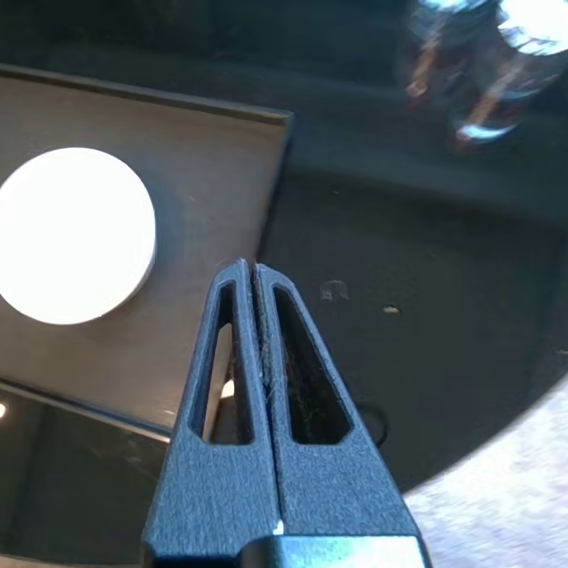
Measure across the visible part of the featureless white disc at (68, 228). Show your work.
True size ≈ 12.9 cm
Edges: (68, 147), (68, 325)
Size in pixels = 325 - 147 = 178 px
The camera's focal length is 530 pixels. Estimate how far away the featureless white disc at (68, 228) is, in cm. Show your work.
Depth = focal length * true size / size in pixels = 530 * 12.9 / 178 = 38.4 cm
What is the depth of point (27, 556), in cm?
38.7
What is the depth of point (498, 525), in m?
0.72
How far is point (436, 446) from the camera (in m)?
0.35
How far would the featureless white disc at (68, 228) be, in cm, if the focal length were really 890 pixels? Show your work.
Depth = focal length * true size / size in pixels = 890 * 12.9 / 178 = 64.5 cm
